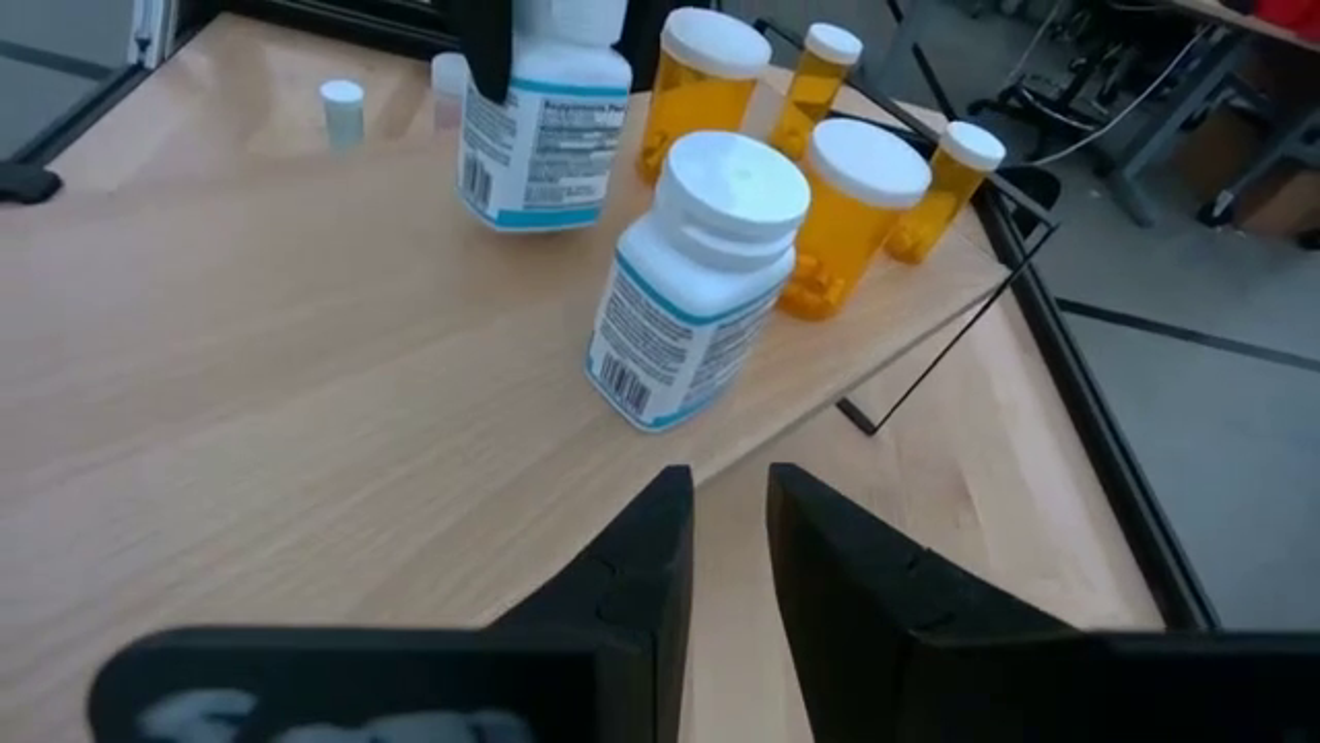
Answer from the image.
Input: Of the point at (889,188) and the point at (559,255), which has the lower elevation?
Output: The point at (559,255)
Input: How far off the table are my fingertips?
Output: 82 mm
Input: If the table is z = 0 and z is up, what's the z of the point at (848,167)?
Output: 66 mm
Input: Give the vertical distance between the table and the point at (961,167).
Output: 53 mm
